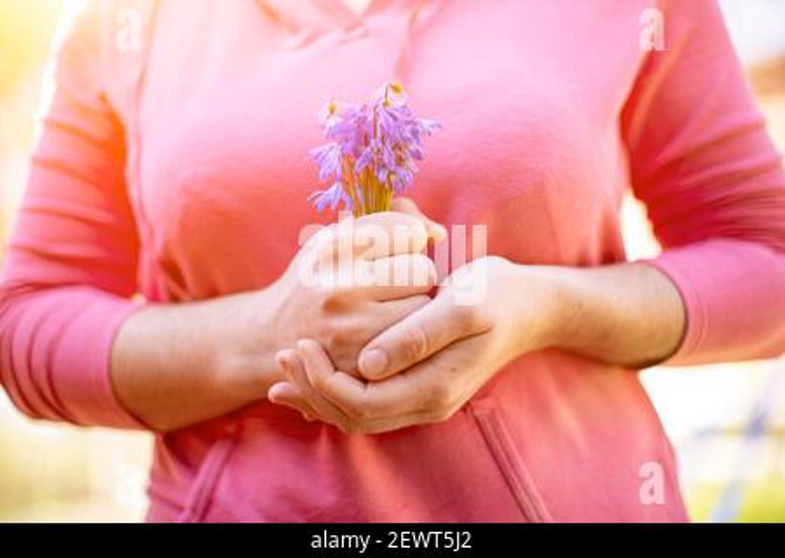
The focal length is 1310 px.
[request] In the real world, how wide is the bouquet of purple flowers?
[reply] 7.2 centimetres
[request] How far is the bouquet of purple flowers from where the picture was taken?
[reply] 69.3 centimetres
